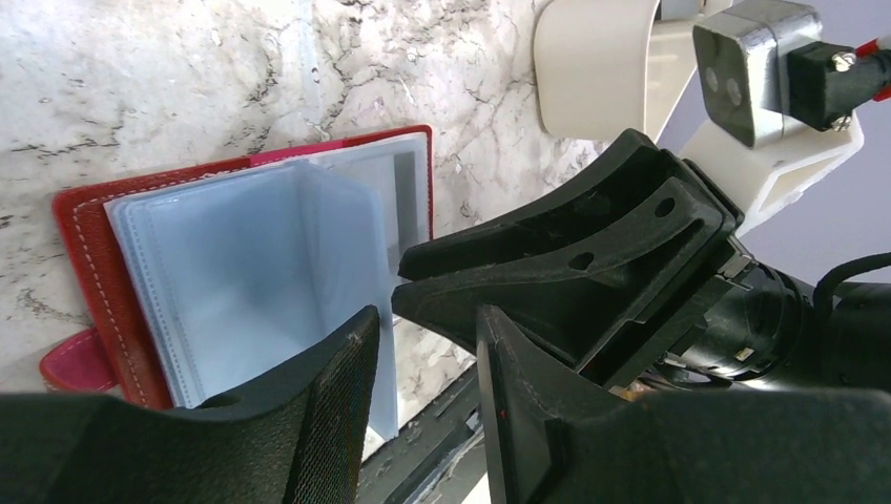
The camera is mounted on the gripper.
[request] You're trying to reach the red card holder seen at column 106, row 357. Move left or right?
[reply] Left.
